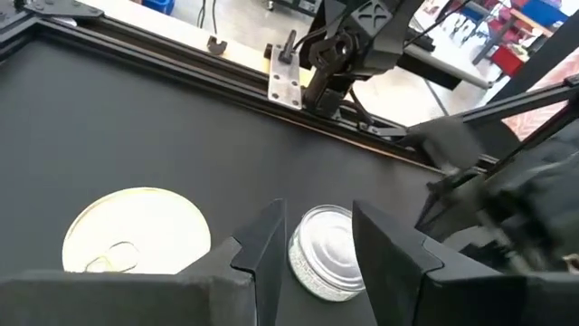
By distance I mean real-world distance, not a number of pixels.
Straight-line distance, the spot at (356, 214) to the spot at (23, 171): 27.5 cm.
The spot at (133, 45) sits 37.8 cm from the camera.
The distance from the camera to the spot at (295, 88) is 44.8 cm.
Along the optical axis, the spot at (213, 169) lies beyond the spot at (296, 287) by 5.2 cm.
Depth-wise, of the spot at (23, 171) and the spot at (356, 214), the nearer is the spot at (356, 214).
